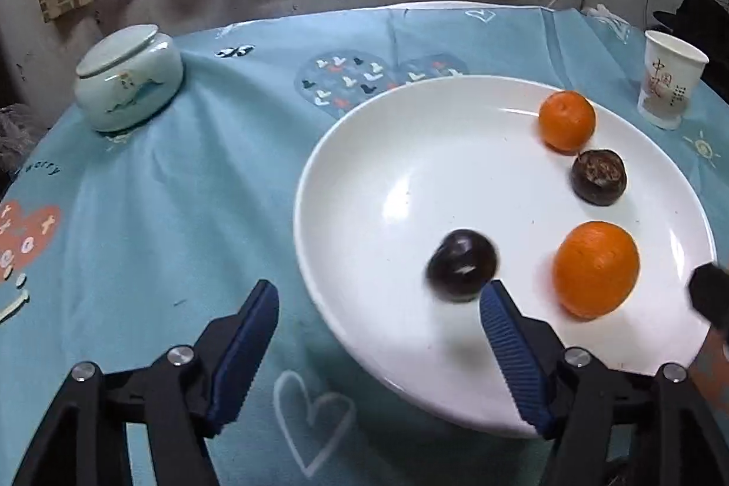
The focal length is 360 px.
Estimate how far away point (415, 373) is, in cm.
13.1
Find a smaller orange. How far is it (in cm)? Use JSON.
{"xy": [566, 122], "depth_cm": 22.8}
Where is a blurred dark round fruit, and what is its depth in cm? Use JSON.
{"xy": [462, 266], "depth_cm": 16.1}
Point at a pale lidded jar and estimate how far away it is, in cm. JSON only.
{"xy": [129, 82], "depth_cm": 28.7}
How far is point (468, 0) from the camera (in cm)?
90.1
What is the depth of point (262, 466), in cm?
12.0
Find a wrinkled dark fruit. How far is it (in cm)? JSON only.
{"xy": [598, 176], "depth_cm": 20.1}
